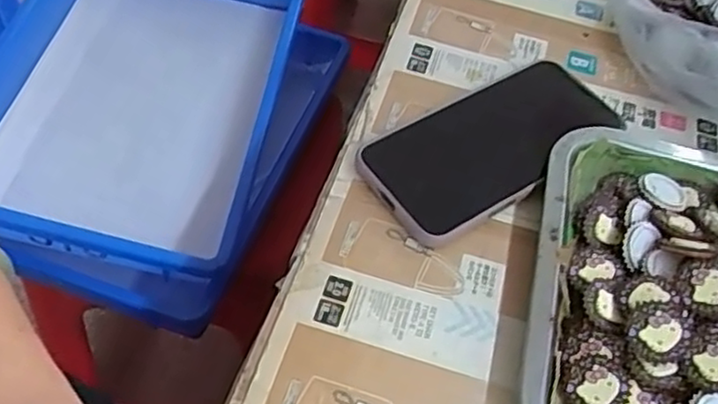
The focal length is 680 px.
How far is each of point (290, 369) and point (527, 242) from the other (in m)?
0.150

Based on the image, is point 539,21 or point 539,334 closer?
point 539,334

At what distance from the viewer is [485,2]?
498 millimetres

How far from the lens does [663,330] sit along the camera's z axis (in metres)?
0.311

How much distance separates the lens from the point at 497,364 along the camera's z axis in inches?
12.93

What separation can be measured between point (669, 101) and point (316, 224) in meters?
0.251

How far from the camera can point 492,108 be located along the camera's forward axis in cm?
41.6

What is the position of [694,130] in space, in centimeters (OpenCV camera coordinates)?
(21.4, -4.5, 43.5)

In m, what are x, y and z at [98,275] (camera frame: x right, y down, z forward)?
(-0.207, 0.058, 0.542)

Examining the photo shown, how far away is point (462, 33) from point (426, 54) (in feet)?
0.125

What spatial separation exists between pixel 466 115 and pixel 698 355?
0.602 ft

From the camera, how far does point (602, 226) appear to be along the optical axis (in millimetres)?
365

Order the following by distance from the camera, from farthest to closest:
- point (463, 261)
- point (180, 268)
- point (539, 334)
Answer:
point (180, 268) → point (463, 261) → point (539, 334)

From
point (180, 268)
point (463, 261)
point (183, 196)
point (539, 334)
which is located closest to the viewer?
point (539, 334)

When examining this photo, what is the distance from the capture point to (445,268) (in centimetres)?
36.0

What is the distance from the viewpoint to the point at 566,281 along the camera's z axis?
0.345m

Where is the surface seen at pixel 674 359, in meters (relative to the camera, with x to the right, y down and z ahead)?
(0.143, 0.071, 0.310)

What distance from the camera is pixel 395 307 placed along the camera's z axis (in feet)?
1.130

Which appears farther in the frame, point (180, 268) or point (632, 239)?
point (180, 268)

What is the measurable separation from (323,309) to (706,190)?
23.1 cm

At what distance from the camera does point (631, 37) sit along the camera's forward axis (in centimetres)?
46.3

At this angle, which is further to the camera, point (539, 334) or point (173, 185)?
point (173, 185)
